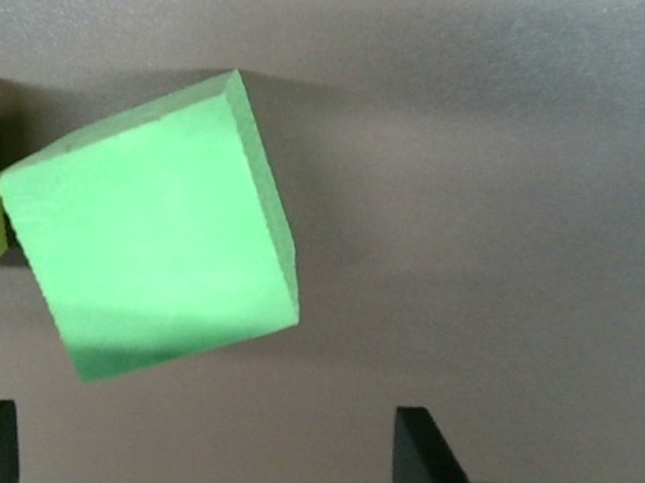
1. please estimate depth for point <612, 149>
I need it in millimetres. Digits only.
219
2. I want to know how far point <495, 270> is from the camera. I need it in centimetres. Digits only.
23.0
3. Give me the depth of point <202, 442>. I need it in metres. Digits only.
0.244
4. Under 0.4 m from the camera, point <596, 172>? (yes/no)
yes
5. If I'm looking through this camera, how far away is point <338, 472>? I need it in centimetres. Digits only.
25.4
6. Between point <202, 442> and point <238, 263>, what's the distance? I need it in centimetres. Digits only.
11.6
